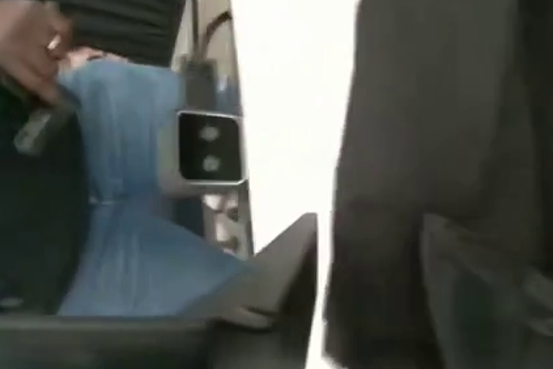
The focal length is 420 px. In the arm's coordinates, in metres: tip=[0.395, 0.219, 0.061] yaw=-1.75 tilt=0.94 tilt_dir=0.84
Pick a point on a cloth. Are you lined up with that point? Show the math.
Cloth: pixel (378, 246)
Spot straight below the gripper: (385, 226)
Error right in the image ≈ -0.002 m
Error up in the image ≈ -0.005 m
Image right, in the arm's axes = (cos(yaw), sin(yaw)) = (cos(-1.75), sin(-1.75)) = (-0.178, -0.984)
Image up, in the arm's axes = (-sin(yaw), cos(yaw)) = (0.984, -0.178)
Move = error right × image right + error up × image up = -0.002 × (-0.178, -0.984) + (-0.005) × (0.984, -0.178) = (-0.005, 0.003) m
New position = tip + move = (0.395, 0.219) + (-0.005, 0.003) = (0.390, 0.222) m
Distance to move = √((-0.005)² + 0.003²) = 0.006 m
Lined up (within 0.02 m)? 0.006 < 0.02, so yes
